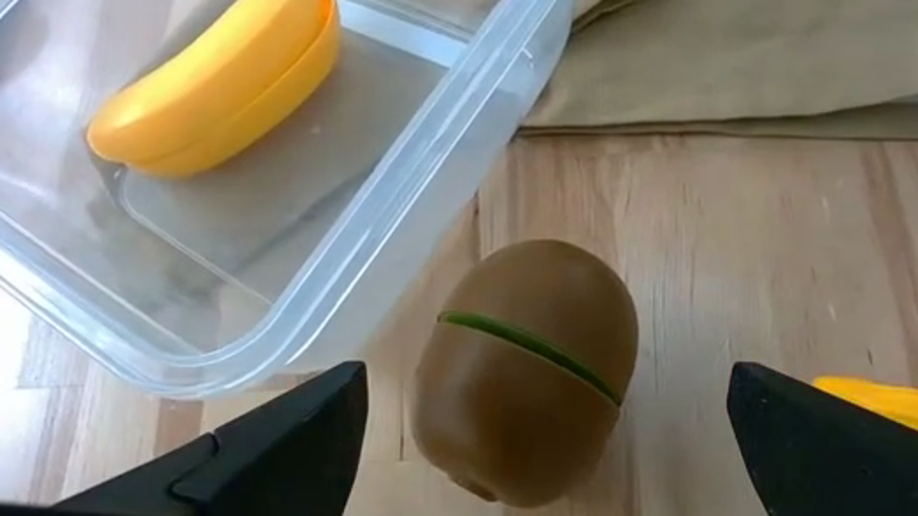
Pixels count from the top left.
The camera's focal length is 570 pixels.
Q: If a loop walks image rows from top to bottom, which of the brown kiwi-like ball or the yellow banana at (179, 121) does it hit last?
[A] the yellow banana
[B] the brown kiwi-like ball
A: B
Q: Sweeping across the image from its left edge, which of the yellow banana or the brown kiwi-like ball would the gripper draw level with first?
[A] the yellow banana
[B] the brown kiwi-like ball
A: A
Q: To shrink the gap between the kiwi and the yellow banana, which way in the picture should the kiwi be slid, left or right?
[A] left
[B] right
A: A
